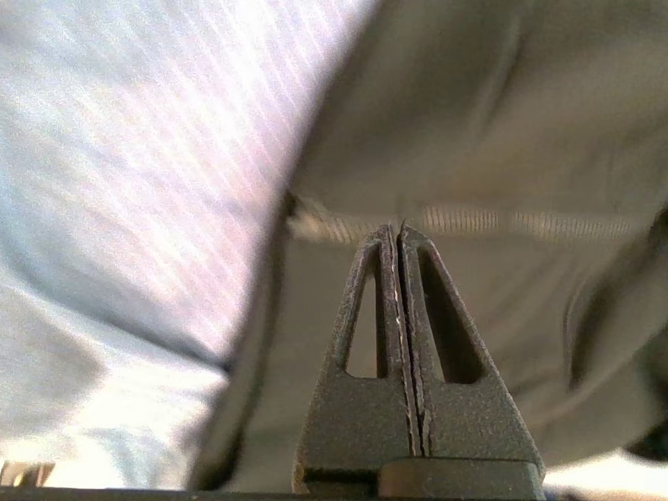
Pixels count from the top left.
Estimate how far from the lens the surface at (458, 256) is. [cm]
Its depth is about 24.4 cm.
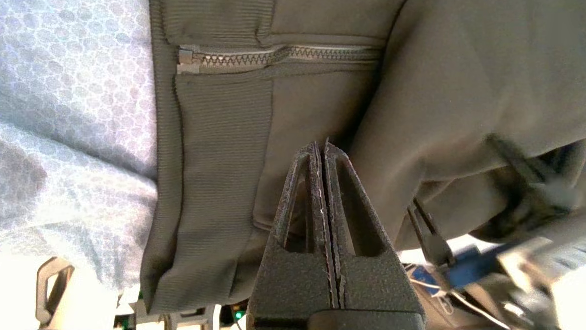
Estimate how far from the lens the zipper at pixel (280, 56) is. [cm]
Its depth is about 19.9 cm.
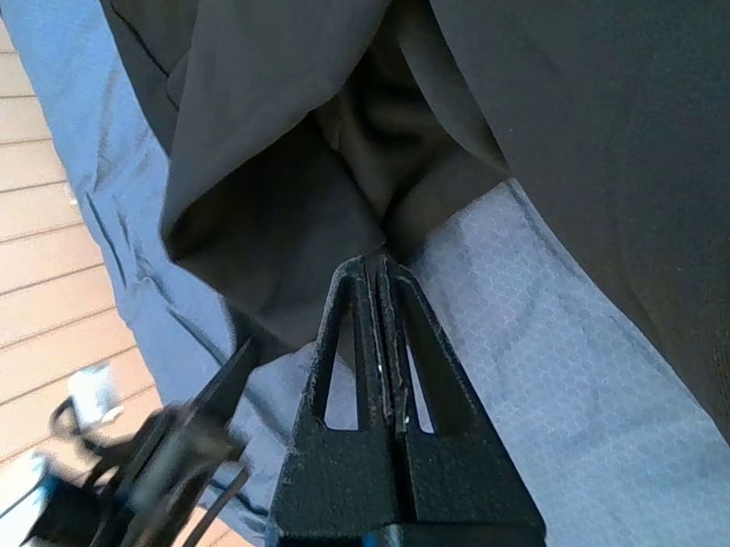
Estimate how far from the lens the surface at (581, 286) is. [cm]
Its depth is about 29.3 cm.
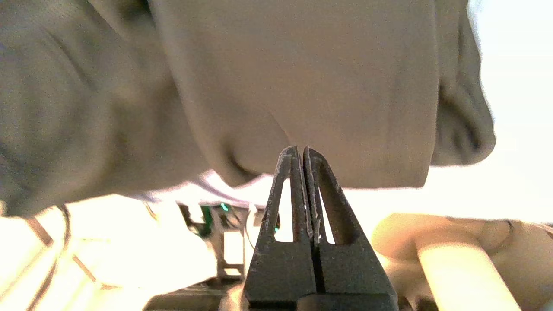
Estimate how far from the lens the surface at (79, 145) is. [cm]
Its depth is about 28.4 cm.
